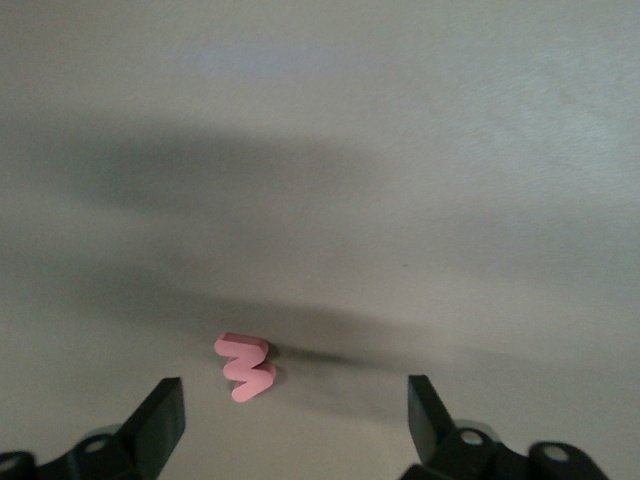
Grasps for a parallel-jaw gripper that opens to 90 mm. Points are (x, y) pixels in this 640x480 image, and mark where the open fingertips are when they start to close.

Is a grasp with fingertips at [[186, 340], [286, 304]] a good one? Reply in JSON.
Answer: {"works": false, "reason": "slips"}

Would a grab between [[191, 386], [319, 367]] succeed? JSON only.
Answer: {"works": true}

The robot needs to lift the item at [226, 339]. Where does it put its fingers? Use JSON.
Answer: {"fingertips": [[214, 384], [280, 341]]}

